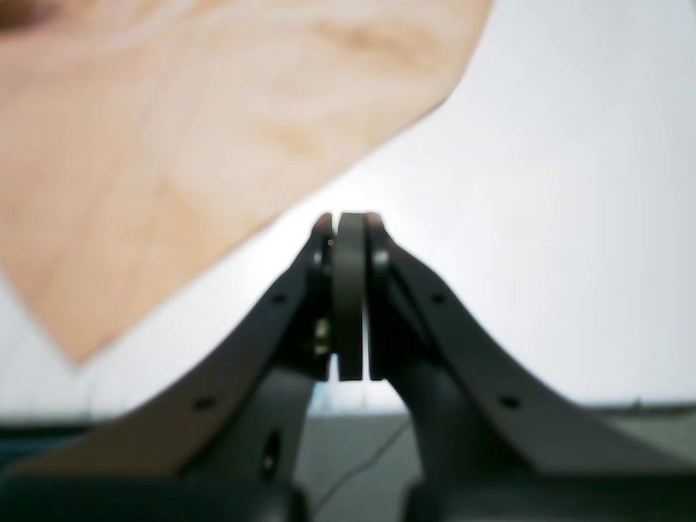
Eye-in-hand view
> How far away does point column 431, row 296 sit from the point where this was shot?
around 8.5 centimeters
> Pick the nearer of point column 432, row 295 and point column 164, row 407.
point column 164, row 407
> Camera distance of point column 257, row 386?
around 6.4 centimeters
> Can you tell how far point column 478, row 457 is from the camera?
around 5.9 centimeters
